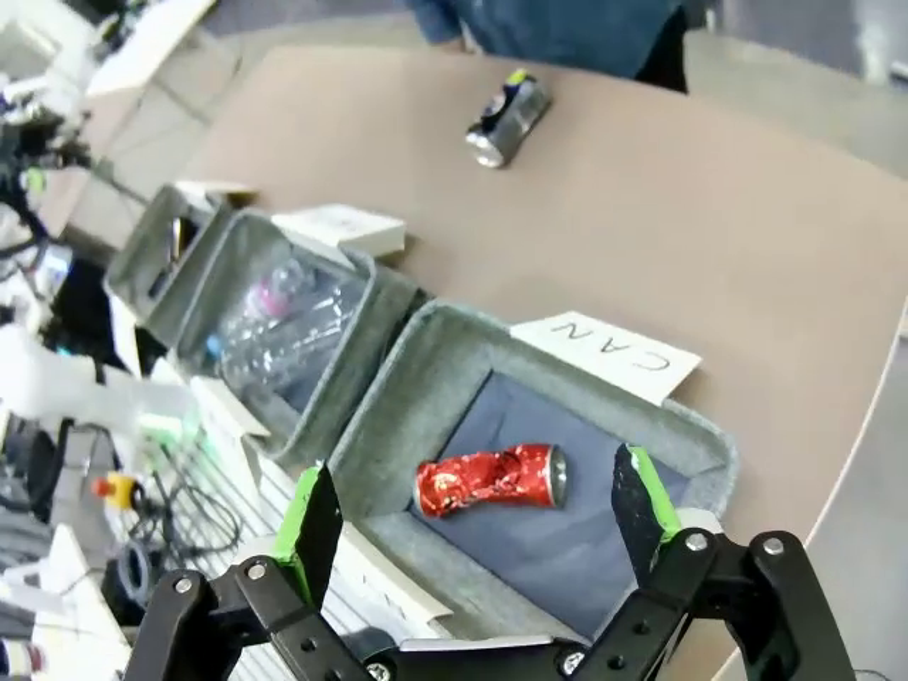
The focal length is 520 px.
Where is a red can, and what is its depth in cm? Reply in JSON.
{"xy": [490, 481], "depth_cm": 41.9}
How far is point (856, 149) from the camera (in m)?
1.028
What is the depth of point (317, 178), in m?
0.723
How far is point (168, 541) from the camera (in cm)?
82.0
